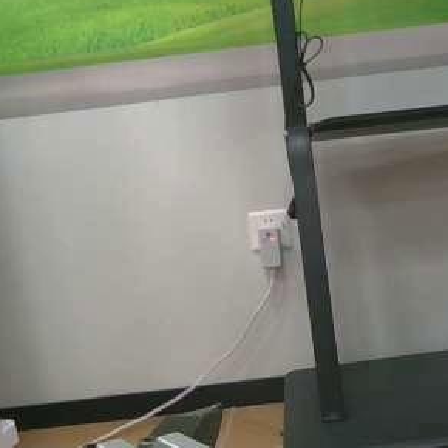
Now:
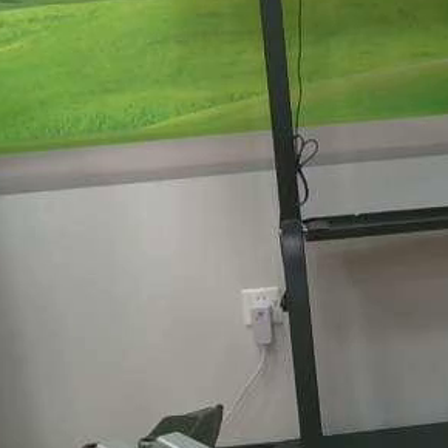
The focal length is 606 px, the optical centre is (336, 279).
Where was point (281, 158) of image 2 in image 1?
[285, 57]
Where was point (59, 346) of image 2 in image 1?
[61, 278]
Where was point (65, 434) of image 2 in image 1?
[70, 372]
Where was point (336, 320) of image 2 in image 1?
[346, 243]
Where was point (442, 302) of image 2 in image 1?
out of view
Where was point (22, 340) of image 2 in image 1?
[23, 273]
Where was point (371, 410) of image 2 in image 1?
[386, 338]
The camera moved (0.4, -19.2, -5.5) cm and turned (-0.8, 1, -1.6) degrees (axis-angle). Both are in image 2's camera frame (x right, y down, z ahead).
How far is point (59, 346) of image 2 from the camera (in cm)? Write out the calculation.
Same point in image 1: (61, 278)
Lens distortion: small
Without the rotation = (61, 278) rotated by (0.8, -1, 1.6) degrees = (48, 262)
Shift in y = 262 − 346 = -84 px
Pixels from centre = 262 − 279 = -17 px
Depth = (focal length × move down − pixels from centre × move ahead) / shift = (606 × (-19.2) − (-17) × (-5.5)) / (-84) = (-11635.2 − 93.5) / (-84) = -11728.7 / (-84) = 139.6 cm
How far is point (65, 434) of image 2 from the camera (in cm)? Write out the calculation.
Same point in image 1: (70, 372)
Lens distortion: small
Without the rotation = (70, 372) rotated by (0.8, -1, 1.6) degrees = (55, 356)
Shift in y = 356 − 434 = -78 px
Pixels from centre = 356 − 279 = 77 px
Depth = (focal length × move down − pixels from centre × move ahead) / shift = (606 × (-19.2) − 77 × (-5.5)) / (-78) = (-11635.2 − (-423.5)) / (-78) = -11211.7 / (-78) = 143.7 cm
